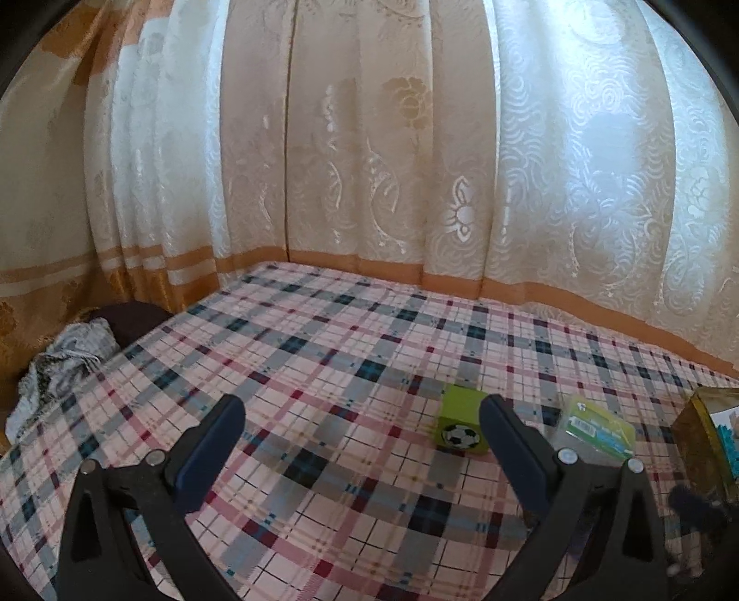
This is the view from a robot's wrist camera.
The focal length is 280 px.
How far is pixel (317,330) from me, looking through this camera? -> 296 mm or so.
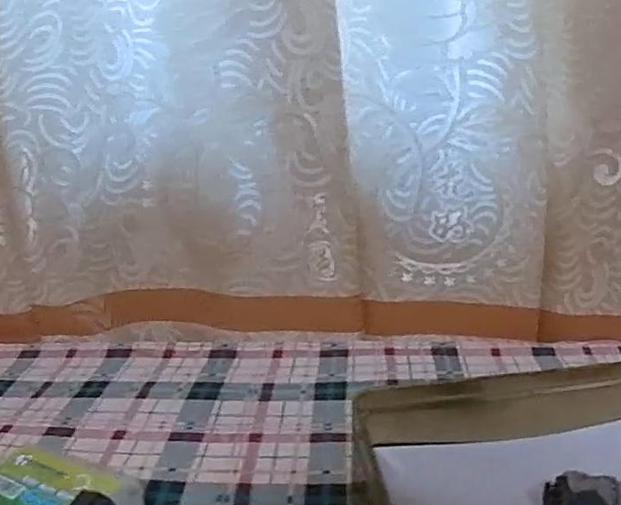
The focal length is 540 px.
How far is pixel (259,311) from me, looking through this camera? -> 421 mm or so.
